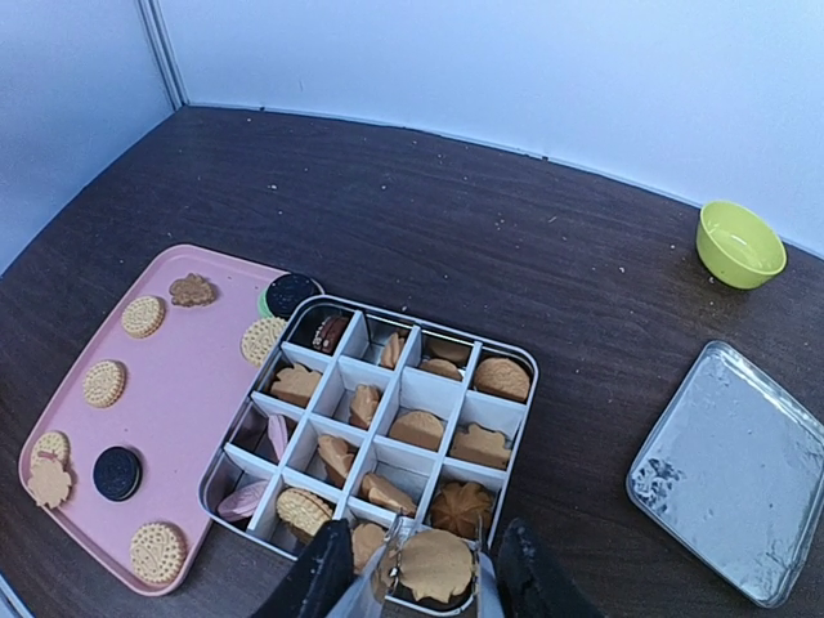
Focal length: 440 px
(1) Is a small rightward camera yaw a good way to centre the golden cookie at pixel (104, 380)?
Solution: no
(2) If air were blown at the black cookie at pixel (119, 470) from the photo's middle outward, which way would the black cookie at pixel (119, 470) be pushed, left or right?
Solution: left
